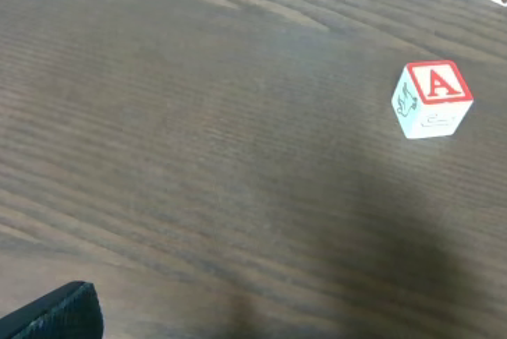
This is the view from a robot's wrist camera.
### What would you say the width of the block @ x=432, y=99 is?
0.042 m

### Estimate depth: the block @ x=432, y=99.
0.231 m

